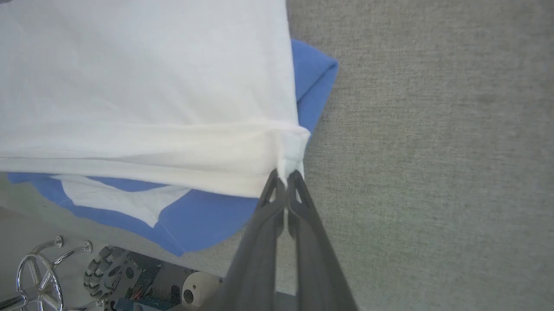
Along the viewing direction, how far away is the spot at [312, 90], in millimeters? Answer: about 111 millimeters
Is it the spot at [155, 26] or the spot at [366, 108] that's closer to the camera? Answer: the spot at [366, 108]
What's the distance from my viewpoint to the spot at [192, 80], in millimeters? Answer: about 127 millimeters
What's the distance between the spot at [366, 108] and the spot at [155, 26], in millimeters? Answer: about 137 millimeters
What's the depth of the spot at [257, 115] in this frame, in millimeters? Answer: about 119 millimeters
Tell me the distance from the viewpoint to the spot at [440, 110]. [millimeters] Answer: about 97 millimeters
